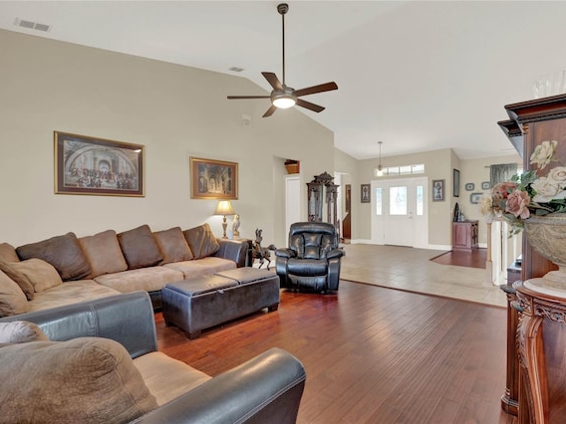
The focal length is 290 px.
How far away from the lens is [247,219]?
212 inches

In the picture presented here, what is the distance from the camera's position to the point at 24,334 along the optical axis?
0.82 meters

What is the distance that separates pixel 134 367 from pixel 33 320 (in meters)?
0.95

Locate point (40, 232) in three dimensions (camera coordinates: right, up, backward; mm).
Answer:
(-2724, -229, -3294)

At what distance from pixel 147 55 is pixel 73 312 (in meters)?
3.74

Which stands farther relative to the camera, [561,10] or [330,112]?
[330,112]

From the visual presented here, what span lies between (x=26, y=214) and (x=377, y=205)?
8520mm

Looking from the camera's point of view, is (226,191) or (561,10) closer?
(561,10)

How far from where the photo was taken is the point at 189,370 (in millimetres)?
1363

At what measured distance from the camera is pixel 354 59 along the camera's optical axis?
440 centimetres

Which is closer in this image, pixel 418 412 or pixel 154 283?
pixel 418 412

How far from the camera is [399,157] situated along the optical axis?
895cm

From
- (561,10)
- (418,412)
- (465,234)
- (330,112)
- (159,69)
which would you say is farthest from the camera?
(465,234)

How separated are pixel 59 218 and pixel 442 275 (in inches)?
224

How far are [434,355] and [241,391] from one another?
209 centimetres

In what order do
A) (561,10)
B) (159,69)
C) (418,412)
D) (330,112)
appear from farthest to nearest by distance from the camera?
(330,112)
(159,69)
(561,10)
(418,412)

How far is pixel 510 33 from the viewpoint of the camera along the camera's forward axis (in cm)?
355

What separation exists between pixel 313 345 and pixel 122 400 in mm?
2049

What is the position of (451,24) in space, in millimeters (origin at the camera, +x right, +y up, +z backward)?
(2026, 2252, -3513)

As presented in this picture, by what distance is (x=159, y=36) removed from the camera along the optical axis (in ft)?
11.4

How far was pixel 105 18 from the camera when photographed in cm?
299

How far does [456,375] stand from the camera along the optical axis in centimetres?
204

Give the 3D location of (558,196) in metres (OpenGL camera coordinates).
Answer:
(1.02, 0.06, -1.08)
